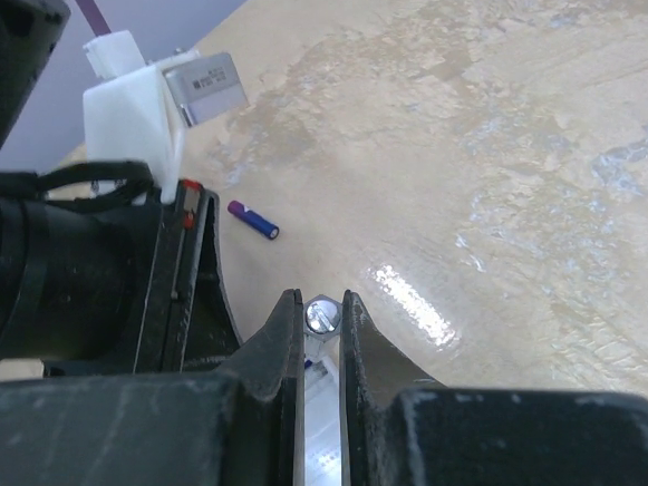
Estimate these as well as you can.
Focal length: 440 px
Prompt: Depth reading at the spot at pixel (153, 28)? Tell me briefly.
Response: 40.0 cm.

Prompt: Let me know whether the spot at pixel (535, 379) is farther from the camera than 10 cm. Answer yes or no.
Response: Yes

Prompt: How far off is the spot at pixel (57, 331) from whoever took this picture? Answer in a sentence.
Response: The depth is 14.6 cm.

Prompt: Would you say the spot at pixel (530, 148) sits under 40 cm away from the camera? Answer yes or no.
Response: Yes

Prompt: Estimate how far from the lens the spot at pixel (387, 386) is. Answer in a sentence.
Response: It's about 7.3 cm away.

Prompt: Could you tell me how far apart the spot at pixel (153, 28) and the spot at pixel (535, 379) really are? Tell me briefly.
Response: Best guess: 41.5 cm.

